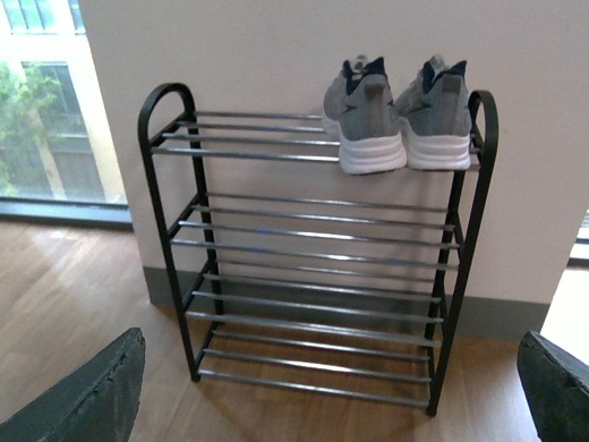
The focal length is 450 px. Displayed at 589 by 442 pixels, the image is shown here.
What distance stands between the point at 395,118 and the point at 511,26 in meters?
0.201

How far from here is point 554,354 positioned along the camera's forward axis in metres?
0.086

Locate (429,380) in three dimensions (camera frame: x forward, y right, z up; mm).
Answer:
(870, 266, -313)

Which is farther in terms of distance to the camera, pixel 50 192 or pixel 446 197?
pixel 50 192

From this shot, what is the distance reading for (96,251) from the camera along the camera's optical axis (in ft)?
4.553

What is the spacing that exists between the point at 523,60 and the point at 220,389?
0.776 metres

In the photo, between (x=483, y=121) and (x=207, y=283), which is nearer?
(x=483, y=121)

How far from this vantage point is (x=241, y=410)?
0.851 meters

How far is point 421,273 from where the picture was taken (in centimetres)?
86.0

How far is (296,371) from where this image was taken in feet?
3.016

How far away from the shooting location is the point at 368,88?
55.0cm

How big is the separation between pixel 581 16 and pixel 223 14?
479 mm

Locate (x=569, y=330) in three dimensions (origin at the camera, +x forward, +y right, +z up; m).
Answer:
(0.989, 0.614, -0.244)

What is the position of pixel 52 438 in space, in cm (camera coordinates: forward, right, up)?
(6.5, -3.6, -3.2)

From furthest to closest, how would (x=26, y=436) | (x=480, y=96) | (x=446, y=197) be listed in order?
1. (x=446, y=197)
2. (x=480, y=96)
3. (x=26, y=436)

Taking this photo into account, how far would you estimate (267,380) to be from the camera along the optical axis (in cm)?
89.5

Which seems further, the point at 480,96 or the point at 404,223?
the point at 404,223

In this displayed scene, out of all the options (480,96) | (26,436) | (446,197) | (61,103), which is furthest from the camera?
(61,103)

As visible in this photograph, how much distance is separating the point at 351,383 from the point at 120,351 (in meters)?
0.869

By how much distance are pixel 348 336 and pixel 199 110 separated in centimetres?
50.9

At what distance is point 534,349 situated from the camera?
0.304ft

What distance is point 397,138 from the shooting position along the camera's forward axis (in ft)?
1.871

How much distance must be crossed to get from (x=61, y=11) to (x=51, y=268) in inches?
27.85
